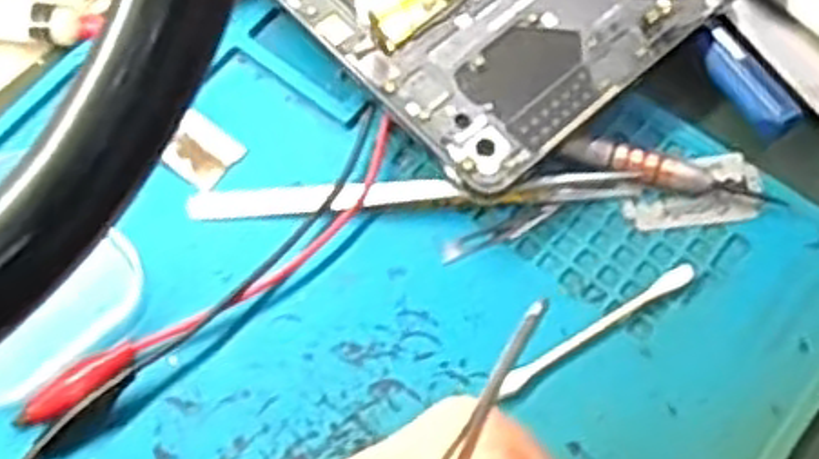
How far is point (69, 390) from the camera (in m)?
0.301
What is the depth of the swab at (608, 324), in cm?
30.7
